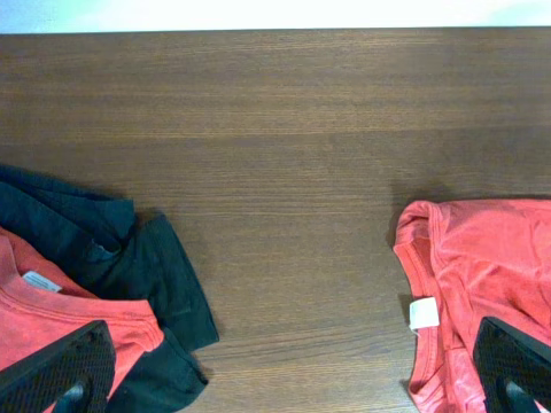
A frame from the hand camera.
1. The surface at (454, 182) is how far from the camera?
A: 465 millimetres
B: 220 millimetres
A
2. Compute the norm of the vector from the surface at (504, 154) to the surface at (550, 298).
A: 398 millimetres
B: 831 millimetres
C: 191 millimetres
C
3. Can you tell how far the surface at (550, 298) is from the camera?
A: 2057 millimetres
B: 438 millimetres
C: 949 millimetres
B
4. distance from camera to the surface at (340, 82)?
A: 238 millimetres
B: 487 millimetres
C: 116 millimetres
B
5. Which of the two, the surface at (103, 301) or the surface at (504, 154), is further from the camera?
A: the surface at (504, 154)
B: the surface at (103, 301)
A
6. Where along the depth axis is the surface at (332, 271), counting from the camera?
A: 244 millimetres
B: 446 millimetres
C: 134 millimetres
B
